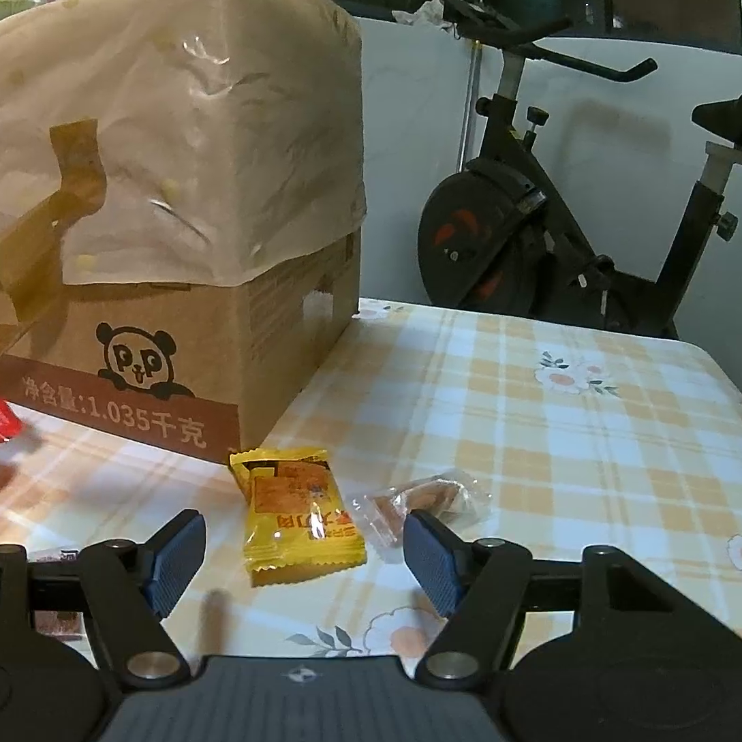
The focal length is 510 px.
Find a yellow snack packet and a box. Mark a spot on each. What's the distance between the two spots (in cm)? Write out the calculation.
Yellow snack packet: at (302, 514), depth ~ 18.8 cm
Box: at (145, 217), depth ~ 18.3 cm
Offset in the image plane ~ 12.9 cm
Depth offset = 18.8 - 18.3 = 0.5 cm
Total distance = sqrt(offset in the image plane**2 + depth offset**2) = sqrt(12.9**2 + 0.5**2) = 12.9 cm
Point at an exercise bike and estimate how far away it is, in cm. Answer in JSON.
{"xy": [544, 199], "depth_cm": 102.0}
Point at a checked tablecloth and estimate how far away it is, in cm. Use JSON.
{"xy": [581, 422], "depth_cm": 25.7}
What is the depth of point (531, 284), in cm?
114.1
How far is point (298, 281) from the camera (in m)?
0.251
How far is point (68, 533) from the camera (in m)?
0.194
